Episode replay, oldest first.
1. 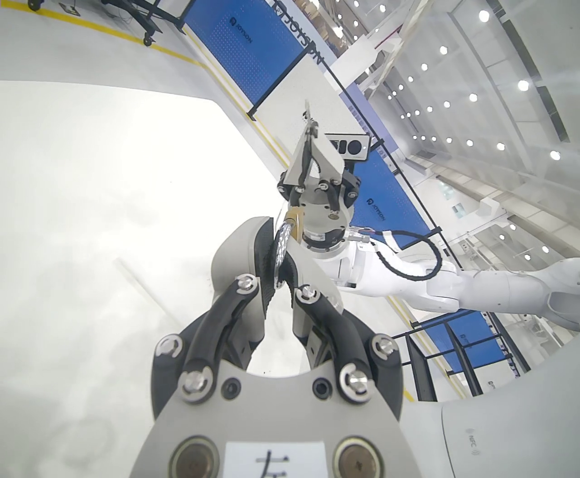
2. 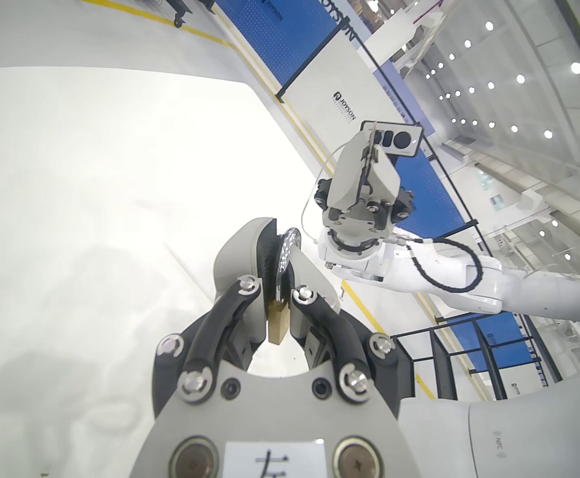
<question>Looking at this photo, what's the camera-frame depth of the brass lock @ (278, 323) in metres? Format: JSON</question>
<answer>{"answer_m": 0.12}</answer>
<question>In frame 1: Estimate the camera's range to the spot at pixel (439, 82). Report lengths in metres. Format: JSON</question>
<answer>{"answer_m": 4.37}</answer>
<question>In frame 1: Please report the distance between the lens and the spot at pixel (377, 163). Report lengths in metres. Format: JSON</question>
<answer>{"answer_m": 2.66}</answer>
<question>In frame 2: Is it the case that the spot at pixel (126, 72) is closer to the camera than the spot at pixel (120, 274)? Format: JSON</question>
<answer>{"answer": false}</answer>
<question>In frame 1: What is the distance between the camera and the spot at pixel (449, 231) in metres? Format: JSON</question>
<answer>{"answer_m": 4.82}</answer>
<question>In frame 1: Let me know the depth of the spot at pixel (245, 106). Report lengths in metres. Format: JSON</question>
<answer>{"answer_m": 2.79}</answer>
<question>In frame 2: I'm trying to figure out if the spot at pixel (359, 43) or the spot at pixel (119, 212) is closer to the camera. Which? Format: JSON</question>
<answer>{"answer": "spot at pixel (119, 212)"}</answer>
